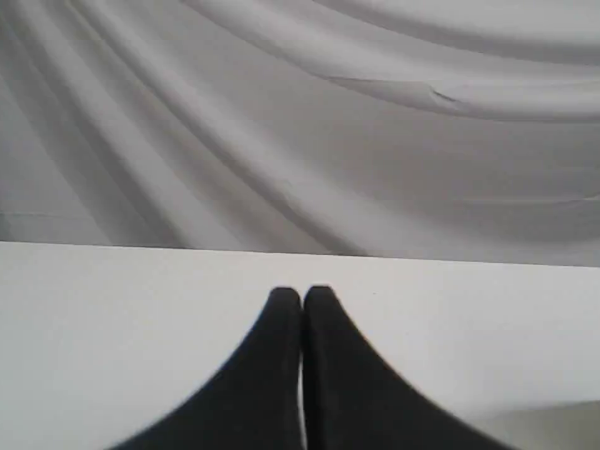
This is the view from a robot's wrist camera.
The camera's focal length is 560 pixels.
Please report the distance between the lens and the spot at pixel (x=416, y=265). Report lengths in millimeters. 693
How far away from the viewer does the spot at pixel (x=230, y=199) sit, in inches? 48.4
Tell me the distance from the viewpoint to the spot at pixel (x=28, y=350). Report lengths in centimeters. 53.0
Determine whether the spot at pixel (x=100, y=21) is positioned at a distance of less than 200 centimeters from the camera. Yes
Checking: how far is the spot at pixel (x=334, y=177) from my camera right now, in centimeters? 121.7
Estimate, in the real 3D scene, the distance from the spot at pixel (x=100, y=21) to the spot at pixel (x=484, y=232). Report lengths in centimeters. 92.5
